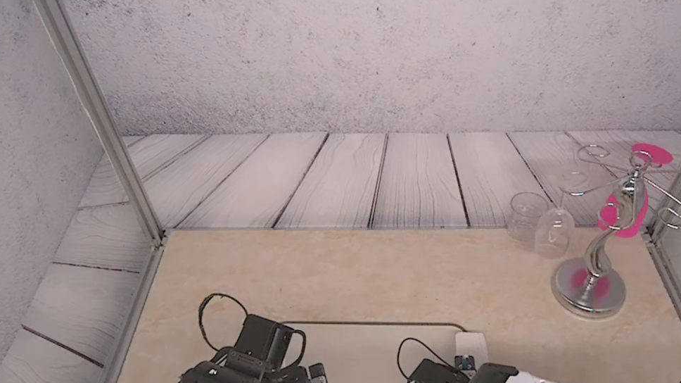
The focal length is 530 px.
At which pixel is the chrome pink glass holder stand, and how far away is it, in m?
(581, 288), 1.118 m
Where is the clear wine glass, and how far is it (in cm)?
(554, 229), 103.2 cm
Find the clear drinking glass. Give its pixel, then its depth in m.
(523, 207), 1.219 m
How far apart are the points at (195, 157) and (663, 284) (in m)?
1.039
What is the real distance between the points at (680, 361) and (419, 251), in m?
0.564
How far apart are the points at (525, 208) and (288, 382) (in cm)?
72.4
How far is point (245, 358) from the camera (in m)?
0.648
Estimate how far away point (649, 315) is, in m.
1.082
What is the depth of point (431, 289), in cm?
112.9
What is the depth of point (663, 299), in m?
1.112
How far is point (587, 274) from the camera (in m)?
1.079
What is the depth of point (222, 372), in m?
0.614
